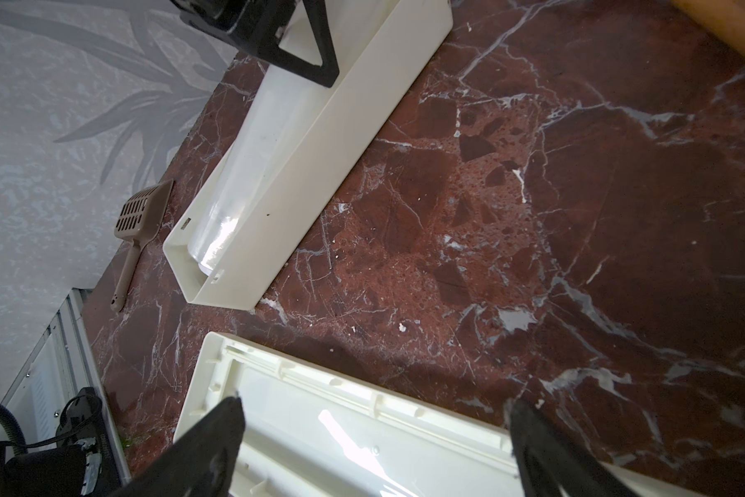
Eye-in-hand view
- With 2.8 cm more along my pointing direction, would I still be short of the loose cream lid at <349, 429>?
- yes
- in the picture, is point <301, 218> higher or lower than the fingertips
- higher
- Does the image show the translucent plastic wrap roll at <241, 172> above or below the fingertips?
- above
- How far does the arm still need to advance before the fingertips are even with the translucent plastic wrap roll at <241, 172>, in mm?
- 179 mm
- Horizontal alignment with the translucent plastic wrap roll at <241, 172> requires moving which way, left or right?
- left
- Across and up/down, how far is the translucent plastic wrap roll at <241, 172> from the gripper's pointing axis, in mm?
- left: 114 mm; up: 36 mm
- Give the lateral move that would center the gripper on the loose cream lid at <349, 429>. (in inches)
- left: 0.7 in
